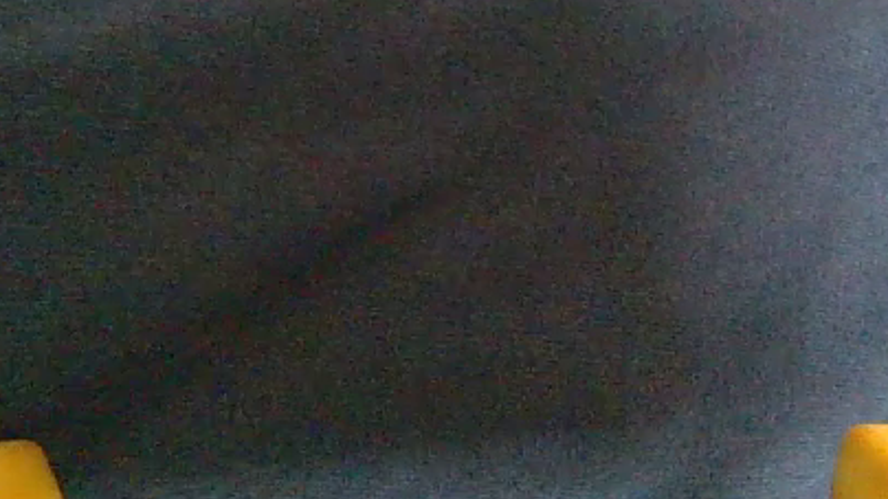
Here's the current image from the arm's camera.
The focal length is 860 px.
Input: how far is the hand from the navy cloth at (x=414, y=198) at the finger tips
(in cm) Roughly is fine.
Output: The gap is 3 cm.
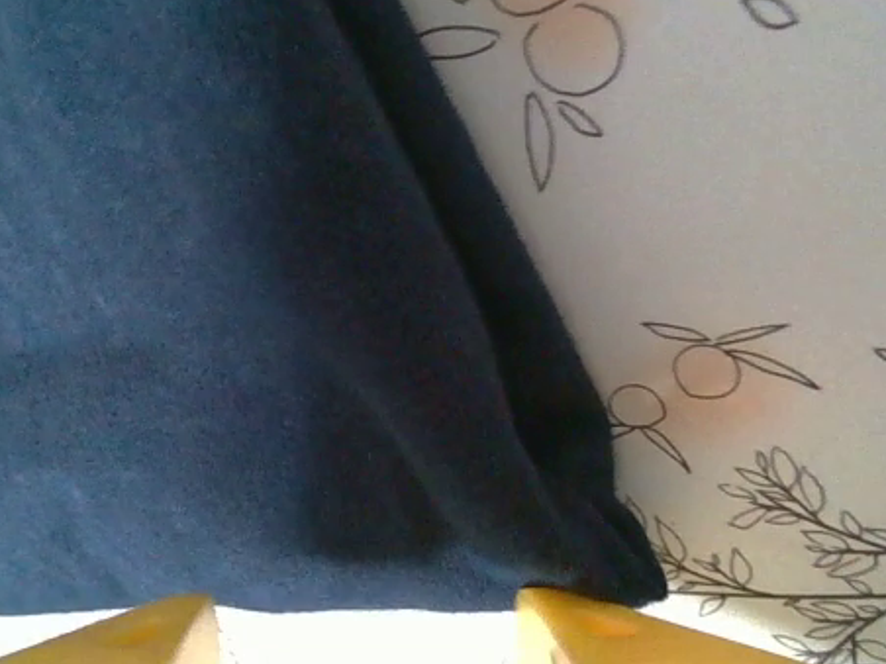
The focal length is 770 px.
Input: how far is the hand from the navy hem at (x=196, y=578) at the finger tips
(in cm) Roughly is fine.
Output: The gap is 4 cm.
